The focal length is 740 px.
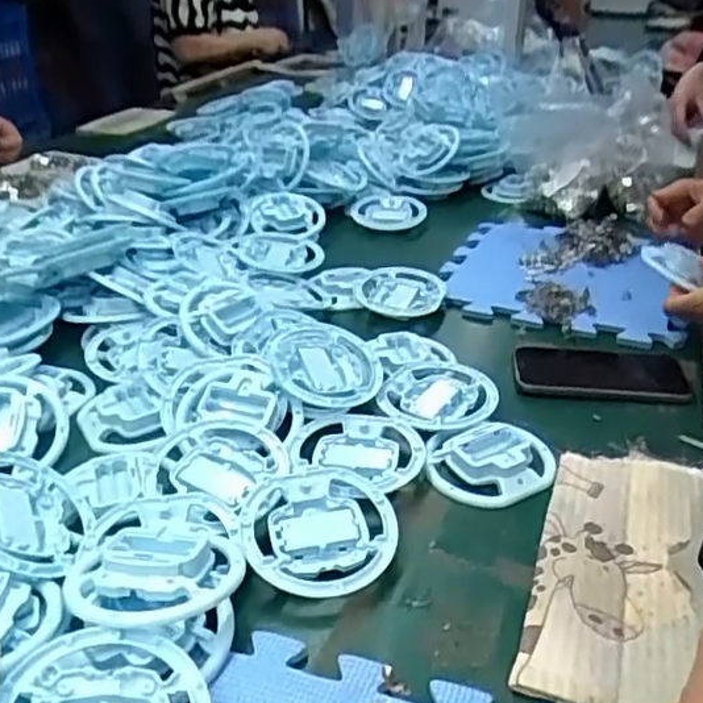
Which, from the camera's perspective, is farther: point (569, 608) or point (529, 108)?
point (529, 108)

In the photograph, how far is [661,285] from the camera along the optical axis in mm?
855

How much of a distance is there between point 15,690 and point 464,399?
417mm

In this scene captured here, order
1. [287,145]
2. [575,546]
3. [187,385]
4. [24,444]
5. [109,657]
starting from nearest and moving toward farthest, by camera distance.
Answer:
[109,657], [575,546], [24,444], [187,385], [287,145]

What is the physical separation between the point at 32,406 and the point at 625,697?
483mm

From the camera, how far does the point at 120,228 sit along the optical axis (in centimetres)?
83.4

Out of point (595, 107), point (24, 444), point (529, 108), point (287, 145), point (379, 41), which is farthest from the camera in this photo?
point (379, 41)

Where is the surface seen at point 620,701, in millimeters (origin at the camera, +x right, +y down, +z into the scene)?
(147, 191, 404)

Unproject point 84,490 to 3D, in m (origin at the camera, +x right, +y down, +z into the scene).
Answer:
(-0.196, 0.102, 0.547)

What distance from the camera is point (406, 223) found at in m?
1.089

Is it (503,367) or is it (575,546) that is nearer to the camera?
(575,546)

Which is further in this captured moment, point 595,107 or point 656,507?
point 595,107

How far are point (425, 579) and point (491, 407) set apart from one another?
0.625 feet

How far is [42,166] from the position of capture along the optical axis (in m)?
1.275

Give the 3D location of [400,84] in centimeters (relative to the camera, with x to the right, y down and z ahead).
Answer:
(12.5, -67.3, 187.3)

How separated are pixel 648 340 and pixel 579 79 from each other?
1.115m

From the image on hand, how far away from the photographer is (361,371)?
2.200 feet

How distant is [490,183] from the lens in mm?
1233

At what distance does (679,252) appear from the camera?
2.523 feet

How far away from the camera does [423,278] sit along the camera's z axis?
877 millimetres

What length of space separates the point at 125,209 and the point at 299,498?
0.486 meters

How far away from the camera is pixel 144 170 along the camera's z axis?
0.961m

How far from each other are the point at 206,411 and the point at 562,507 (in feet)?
0.945
